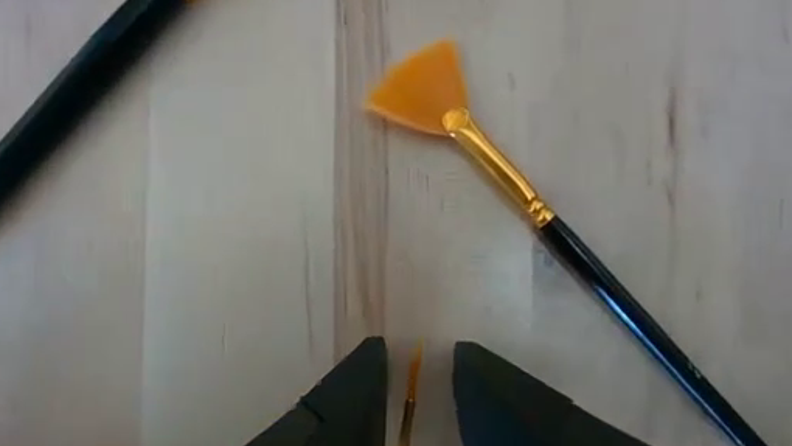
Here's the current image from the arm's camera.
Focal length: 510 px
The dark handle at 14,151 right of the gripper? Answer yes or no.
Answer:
No.
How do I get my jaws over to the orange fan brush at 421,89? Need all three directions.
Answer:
0 mm left, then 55 mm up, then 17 mm forward.
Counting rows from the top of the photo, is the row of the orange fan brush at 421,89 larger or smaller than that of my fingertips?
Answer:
Smaller.
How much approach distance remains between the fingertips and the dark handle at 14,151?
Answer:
17 mm.
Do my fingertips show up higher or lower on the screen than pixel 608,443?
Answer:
Higher.
